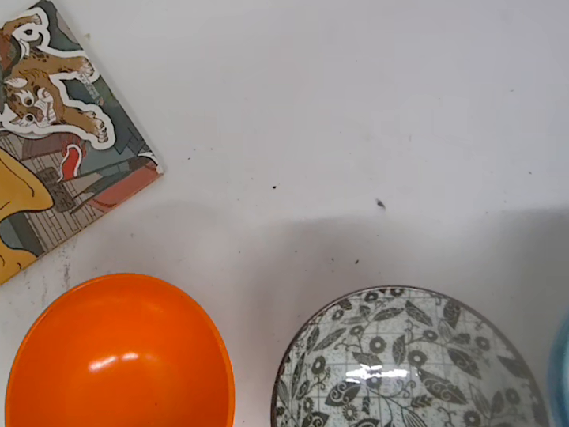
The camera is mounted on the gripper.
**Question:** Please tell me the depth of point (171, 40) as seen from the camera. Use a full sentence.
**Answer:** The range from the camera to point (171, 40) is 40.9cm.

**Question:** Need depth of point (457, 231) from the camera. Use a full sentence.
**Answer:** The depth of point (457, 231) is 37.0cm.

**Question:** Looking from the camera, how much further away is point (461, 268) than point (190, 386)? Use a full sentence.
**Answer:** From the viewpoint, point (461, 268) is farther than point (190, 386) by approximately 8.2cm.

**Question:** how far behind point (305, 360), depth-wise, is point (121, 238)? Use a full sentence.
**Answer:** Subtracting the depth of point (305, 360) from that of point (121, 238) gives 6.9cm.

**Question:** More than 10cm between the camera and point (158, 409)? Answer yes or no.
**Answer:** Yes

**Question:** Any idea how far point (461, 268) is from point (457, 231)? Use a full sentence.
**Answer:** The actual distance between point (461, 268) and point (457, 231) is close to 2.3cm.

